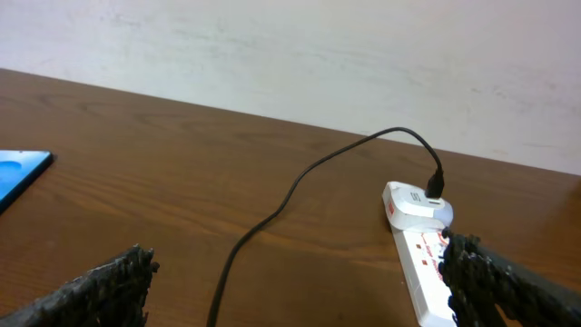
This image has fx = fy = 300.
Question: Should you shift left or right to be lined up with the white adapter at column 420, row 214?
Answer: right

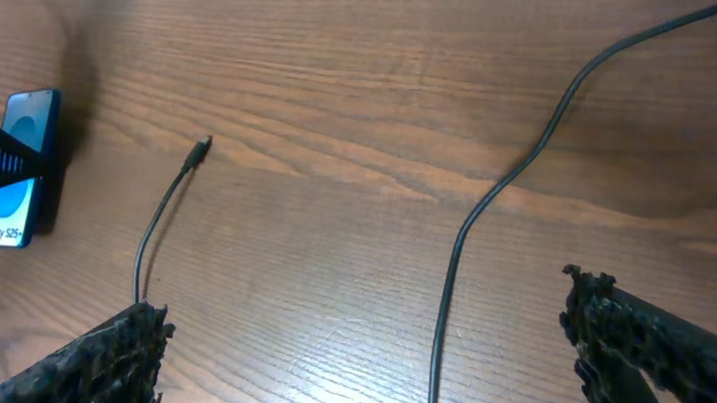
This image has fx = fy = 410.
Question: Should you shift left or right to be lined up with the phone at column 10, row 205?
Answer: left

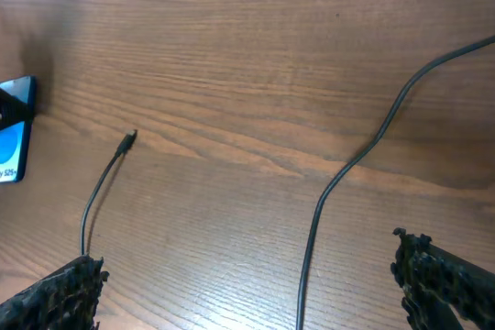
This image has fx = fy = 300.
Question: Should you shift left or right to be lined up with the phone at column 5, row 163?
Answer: left

